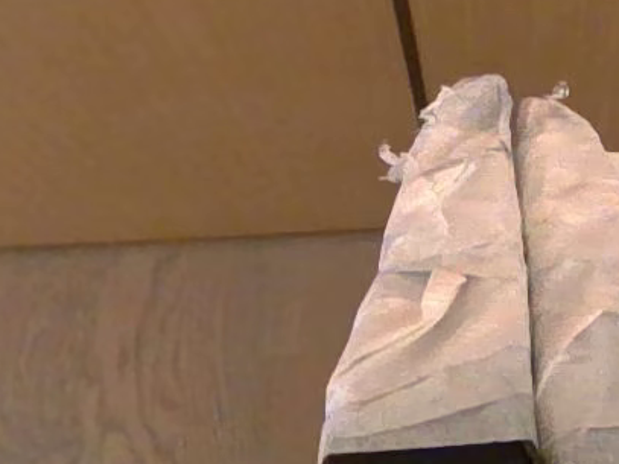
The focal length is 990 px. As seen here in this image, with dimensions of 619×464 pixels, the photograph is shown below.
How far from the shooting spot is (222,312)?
75.2 centimetres

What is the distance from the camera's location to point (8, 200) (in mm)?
690

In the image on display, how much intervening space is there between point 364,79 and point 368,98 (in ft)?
0.065

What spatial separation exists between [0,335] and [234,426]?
199 millimetres

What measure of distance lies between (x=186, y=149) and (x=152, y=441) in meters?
0.235

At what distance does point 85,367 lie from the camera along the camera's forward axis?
2.491 ft

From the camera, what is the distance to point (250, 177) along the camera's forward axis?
645mm

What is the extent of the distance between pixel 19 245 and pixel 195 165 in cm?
23.4

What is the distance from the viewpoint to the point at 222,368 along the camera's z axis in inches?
29.04

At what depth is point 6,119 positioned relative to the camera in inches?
22.79

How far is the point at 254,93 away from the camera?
54.0 cm

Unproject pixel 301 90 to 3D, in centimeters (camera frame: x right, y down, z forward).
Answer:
(-0.3, -7.7, 53.8)

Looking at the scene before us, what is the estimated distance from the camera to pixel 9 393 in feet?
2.504

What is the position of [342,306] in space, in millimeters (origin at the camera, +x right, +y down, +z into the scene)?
(26, 54, 729)

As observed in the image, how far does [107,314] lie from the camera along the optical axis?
2.527 ft

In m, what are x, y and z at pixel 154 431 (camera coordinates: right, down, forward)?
(-0.108, 0.141, 0.732)

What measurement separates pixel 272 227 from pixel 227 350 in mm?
97
